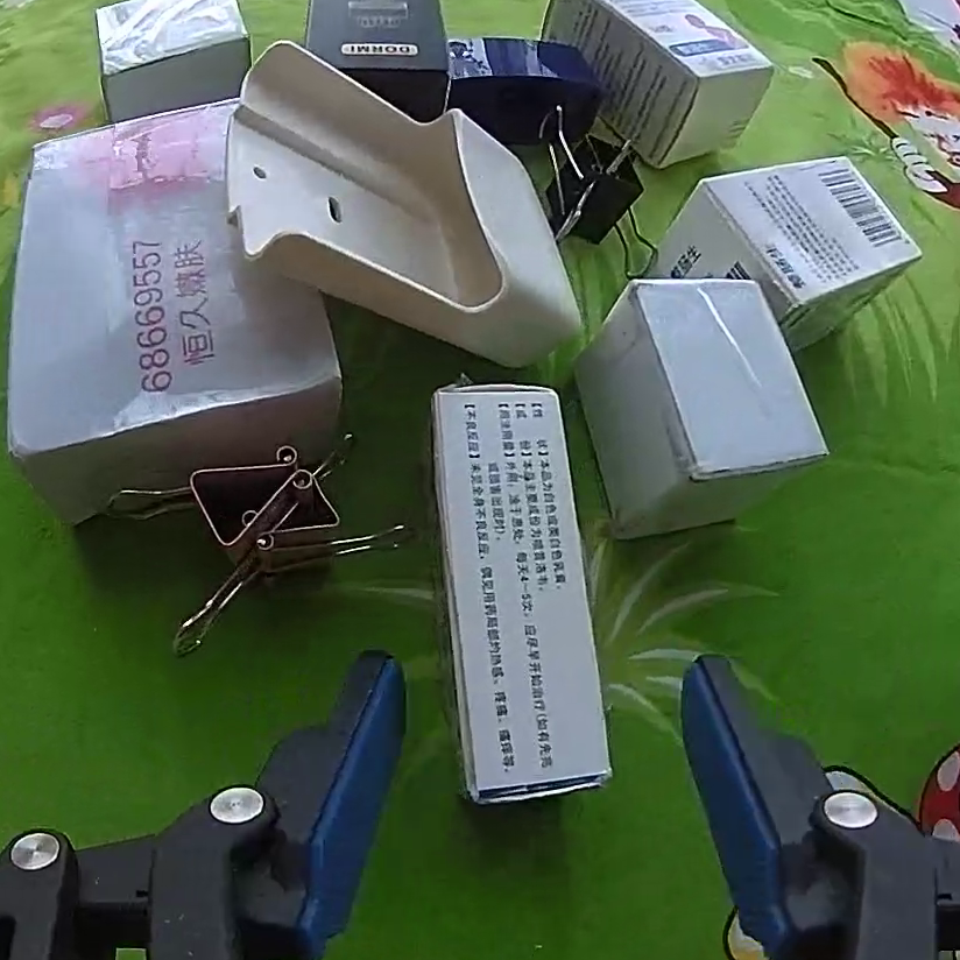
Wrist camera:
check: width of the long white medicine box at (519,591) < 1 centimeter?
No
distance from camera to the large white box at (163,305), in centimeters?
12.0 centimeters
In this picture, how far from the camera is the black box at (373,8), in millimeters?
165 millimeters
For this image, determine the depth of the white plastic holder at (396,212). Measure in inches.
6.3 inches
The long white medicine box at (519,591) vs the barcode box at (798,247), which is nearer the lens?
The long white medicine box
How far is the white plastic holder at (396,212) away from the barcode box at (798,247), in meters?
0.096 meters
